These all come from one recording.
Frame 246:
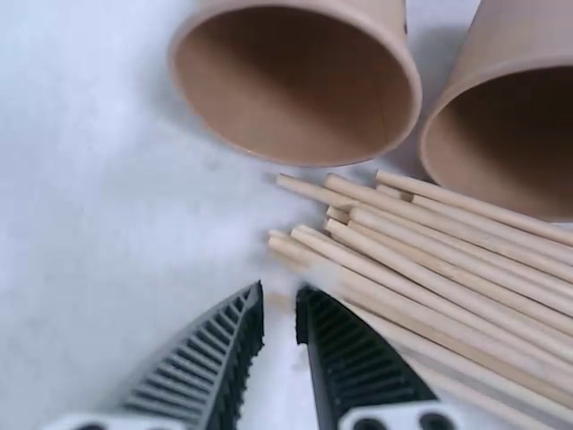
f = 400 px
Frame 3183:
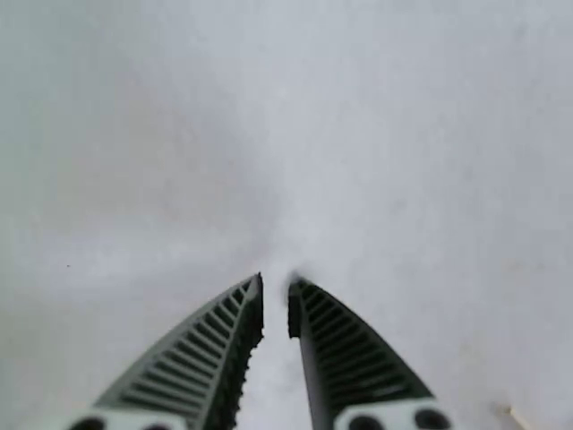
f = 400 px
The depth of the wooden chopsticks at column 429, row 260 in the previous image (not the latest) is 14.0 centimetres.
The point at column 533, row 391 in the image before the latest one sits 13.2 centimetres from the camera.
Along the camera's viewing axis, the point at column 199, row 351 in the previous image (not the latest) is 9.8 centimetres out.
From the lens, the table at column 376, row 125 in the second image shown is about 13.9 centimetres away.
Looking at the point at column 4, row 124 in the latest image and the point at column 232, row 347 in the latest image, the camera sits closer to the point at column 232, row 347 in the latest image.
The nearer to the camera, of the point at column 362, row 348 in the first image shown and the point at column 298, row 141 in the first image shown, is the point at column 362, row 348 in the first image shown.
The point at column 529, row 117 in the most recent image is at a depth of 14.0 centimetres.
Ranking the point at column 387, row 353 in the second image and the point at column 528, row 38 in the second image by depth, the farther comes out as the point at column 528, row 38 in the second image.
